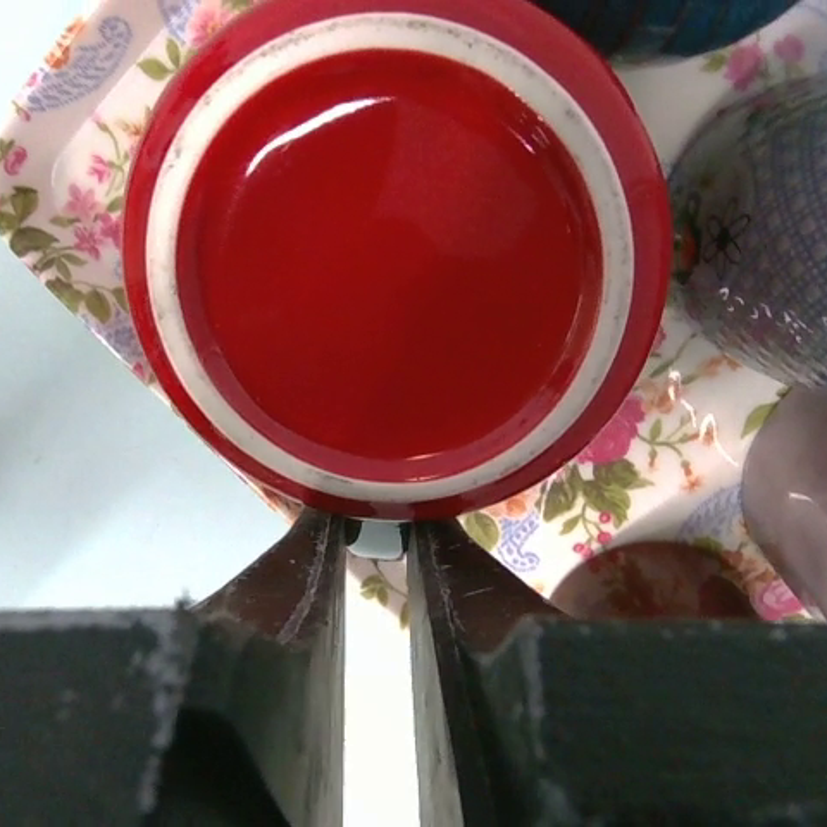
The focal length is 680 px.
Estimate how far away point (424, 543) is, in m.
0.104
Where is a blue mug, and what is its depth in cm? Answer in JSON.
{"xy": [800, 190], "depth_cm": 11.7}
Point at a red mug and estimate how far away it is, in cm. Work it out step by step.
Pixel: (395, 254)
Endpoints: (123, 259), (669, 259)
Size in the image = 669 - 123 = 546 px
Real size: about 8.2 cm
Depth = focal length * real size / size in the image = 680 * 8.2 / 546 = 10.2 cm
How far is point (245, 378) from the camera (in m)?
0.108
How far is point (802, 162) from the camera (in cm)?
11.8
